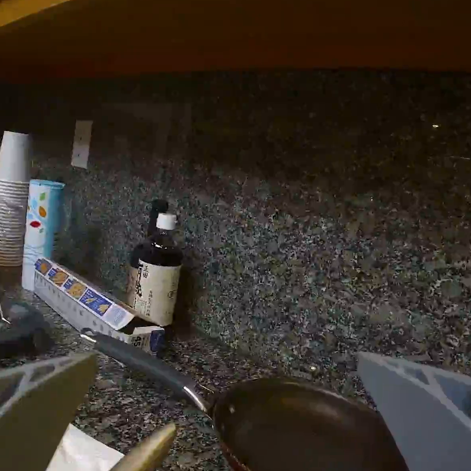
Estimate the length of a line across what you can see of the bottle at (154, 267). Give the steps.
Physical size ≈ 8.0 cm
Endpoints: (131, 265), (180, 271)
Size in pixels = √((180 − 131)² + (271 − 265)²) = 49 px
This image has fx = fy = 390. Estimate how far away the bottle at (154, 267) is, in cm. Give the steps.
Distance = focal length × physical size / size in pixels = 390 × 8.0 / 49 = 63.7 cm
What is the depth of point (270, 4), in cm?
36.7
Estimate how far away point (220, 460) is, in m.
0.387
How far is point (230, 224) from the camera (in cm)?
64.5
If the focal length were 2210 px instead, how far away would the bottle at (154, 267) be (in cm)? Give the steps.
Distance = focal length × physical size / size in pixels = 2210 × 8.0 / 49 = 360.8 cm
